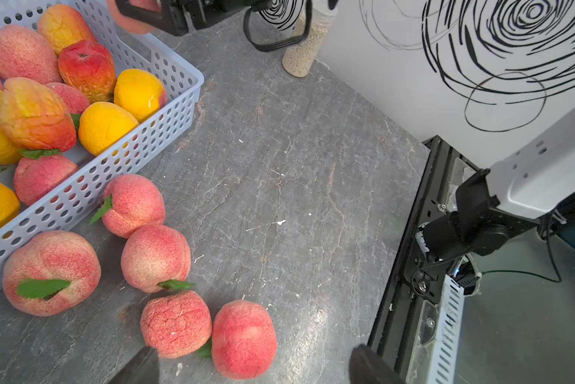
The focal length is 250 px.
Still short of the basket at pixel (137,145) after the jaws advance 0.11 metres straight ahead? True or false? true
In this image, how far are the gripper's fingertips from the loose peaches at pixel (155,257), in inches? 7.1 inches
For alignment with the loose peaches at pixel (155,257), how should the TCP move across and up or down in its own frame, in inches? left: 3.8 inches; down: 2.4 inches
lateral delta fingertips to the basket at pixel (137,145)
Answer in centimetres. left: 14.4 centimetres
